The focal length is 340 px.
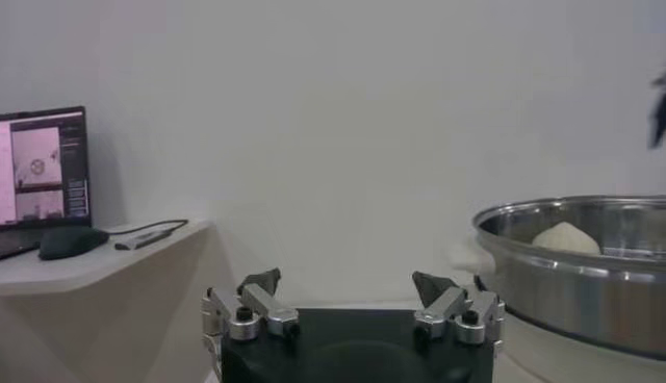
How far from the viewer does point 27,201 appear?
69.7 centimetres

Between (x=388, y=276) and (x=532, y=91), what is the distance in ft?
1.47

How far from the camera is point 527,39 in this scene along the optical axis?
2.055 feet

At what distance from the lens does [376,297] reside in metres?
0.71

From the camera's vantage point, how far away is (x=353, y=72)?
0.66 meters

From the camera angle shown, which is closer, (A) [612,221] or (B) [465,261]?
(B) [465,261]

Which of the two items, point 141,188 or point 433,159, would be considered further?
point 141,188

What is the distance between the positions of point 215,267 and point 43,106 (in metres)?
0.52

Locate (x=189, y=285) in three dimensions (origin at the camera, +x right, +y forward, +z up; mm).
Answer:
(-321, 755, -205)

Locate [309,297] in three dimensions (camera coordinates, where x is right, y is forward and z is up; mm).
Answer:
(-53, 728, -221)

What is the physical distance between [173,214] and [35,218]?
26.7 centimetres

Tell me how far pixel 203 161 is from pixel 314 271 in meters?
0.33

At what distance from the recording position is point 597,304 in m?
0.26

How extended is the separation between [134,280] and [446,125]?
29.58 inches

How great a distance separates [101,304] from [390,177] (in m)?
0.72

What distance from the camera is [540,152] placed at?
0.64 m

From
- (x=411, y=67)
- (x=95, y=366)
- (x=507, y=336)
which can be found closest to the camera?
(x=507, y=336)

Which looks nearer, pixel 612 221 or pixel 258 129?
pixel 612 221

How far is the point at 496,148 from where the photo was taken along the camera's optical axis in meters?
0.65

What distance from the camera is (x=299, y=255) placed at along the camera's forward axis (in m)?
0.72

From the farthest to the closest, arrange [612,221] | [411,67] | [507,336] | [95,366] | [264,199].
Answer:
[95,366] > [264,199] > [411,67] > [612,221] > [507,336]

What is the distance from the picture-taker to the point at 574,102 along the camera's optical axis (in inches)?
24.71

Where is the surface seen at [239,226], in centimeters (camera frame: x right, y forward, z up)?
(-20.1, 72.5, -7.0)
